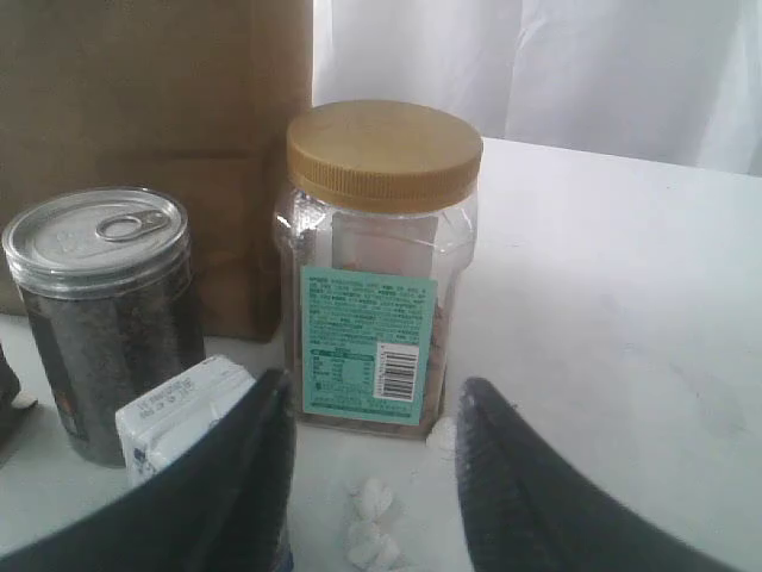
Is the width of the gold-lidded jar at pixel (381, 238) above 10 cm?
no
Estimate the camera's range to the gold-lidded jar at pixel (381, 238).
0.257 m
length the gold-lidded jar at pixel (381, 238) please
0.178 m
